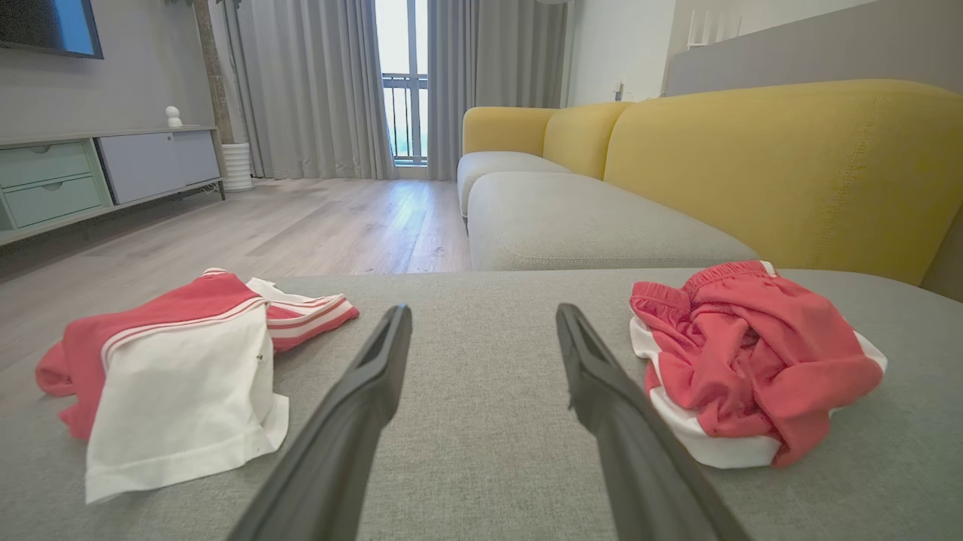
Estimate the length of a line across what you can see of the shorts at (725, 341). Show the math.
True size ≈ 13.9 cm
Opposite edges: (673, 288), (821, 439)
Apparent size = sqrt((821 - 673)^2 + (439 - 288)^2) = 211 px
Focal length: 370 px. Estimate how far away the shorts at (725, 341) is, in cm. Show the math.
Depth = focal length * true size / apparent size = 370 * 13.9 / 211 = 24.4 cm
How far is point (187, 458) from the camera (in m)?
0.20
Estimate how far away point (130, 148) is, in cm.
176.3
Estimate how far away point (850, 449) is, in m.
0.23
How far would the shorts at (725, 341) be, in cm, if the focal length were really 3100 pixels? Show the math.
Depth = focal length * true size / apparent size = 3100 * 13.9 / 211 = 204.2 cm
